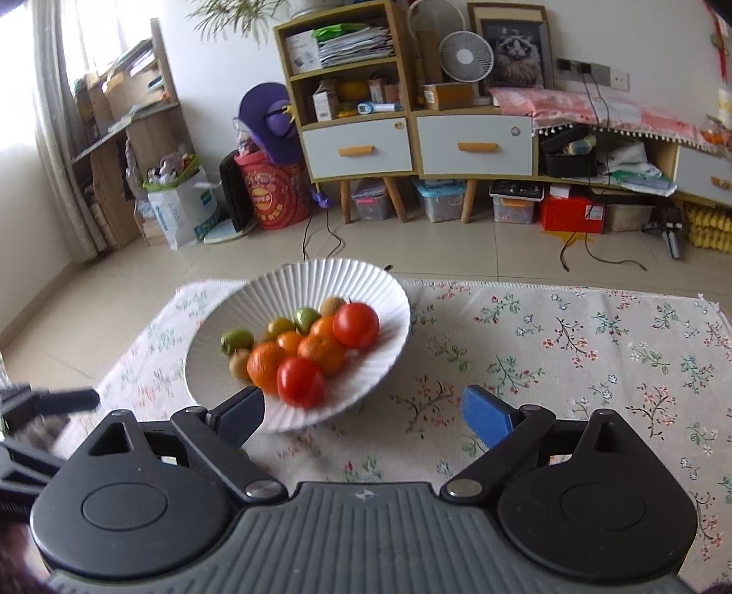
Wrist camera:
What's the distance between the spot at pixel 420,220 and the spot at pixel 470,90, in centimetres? My estimate is 49.7 cm.
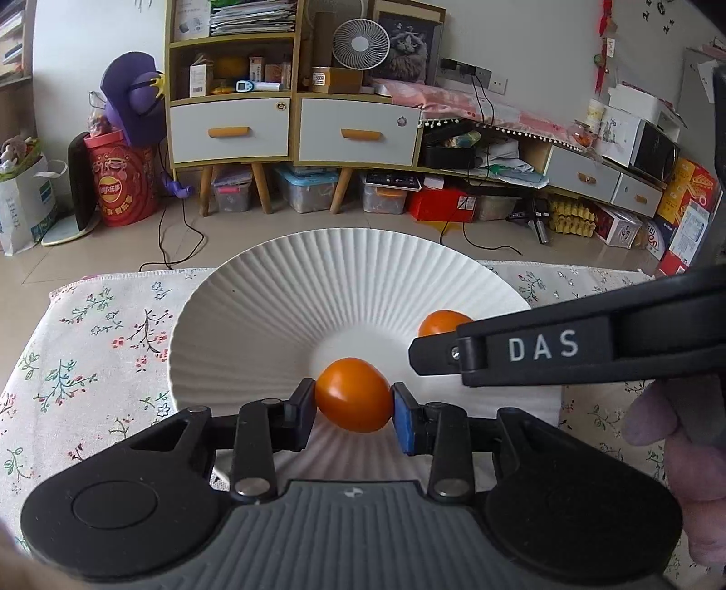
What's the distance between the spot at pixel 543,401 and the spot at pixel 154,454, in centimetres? My estimate is 15.9 cm.
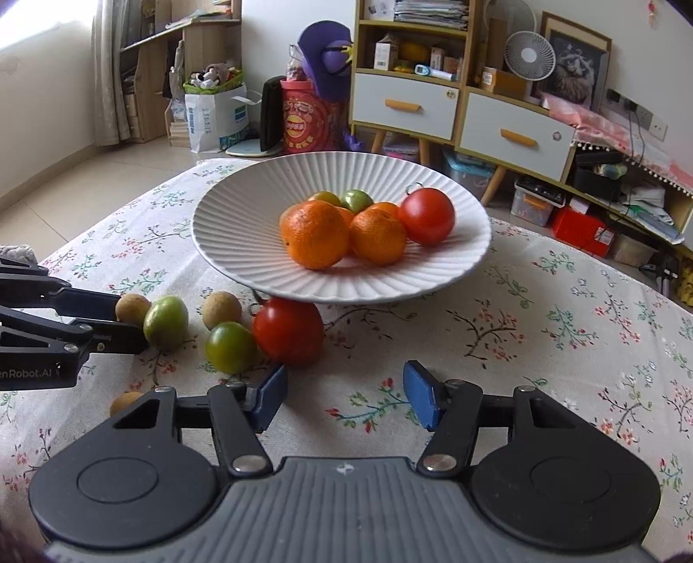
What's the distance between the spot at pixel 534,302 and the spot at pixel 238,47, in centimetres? My estimate is 178.1 cm.
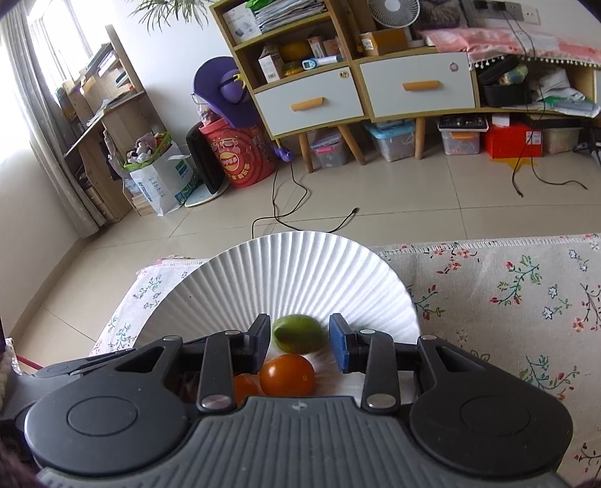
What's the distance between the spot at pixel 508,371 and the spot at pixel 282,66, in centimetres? My estimate is 103.3 cm.
